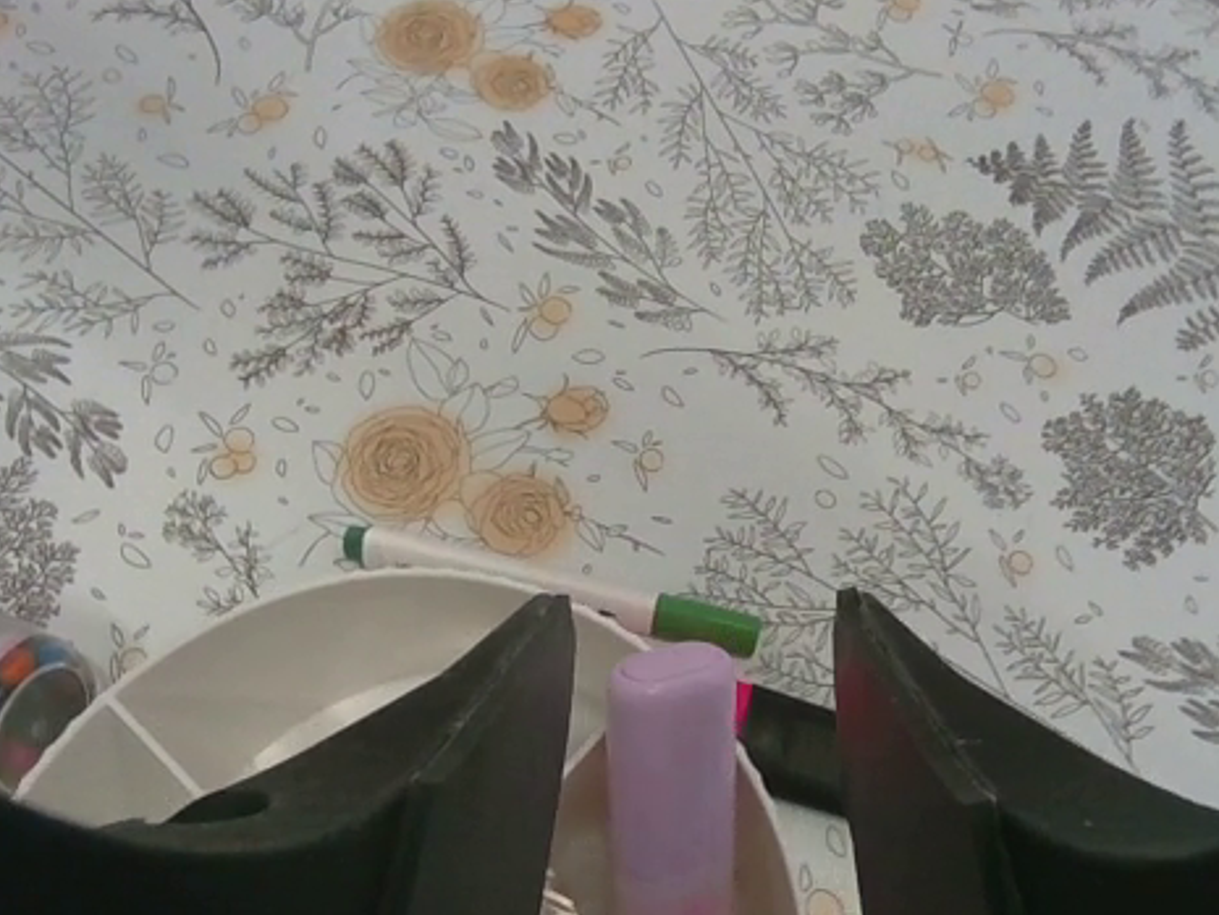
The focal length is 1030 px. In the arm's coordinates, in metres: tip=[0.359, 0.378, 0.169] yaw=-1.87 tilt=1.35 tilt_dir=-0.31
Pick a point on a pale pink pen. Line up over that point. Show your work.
Pale pink pen: pixel (672, 696)
Where the gripper would land: (695, 682)
Error right in the picture ≈ -0.004 m
Error up in the picture ≈ -0.002 m
Picture right, in the arm's axes = (cos(yaw), sin(yaw)) = (cos(-1.87), sin(-1.87)) = (-0.295, -0.956)
Picture up, in the arm's axes = (-sin(yaw), cos(yaw)) = (0.956, -0.295)
Move = error right * picture right + error up * picture up = -0.004 * (-0.295, -0.956) + (-0.002) * (0.956, -0.295) = (-0.001, 0.004) m
Target = tip + move = (0.359, 0.378) + (-0.001, 0.004) = (0.358, 0.382) m
Length of the move = sqrt((-0.001)^2 + 0.004^2) = 0.004 m
Lined up already (within 0.02 m)? 0.004 < 0.02, so yes
